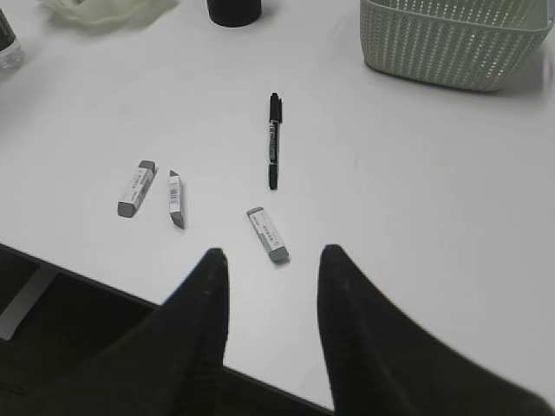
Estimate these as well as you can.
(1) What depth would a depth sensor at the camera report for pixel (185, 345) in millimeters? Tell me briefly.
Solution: It's about 73 mm away.
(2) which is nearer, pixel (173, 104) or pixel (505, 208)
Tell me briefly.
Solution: The closer one is pixel (505, 208).
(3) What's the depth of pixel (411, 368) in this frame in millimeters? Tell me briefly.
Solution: 66 mm from the camera.
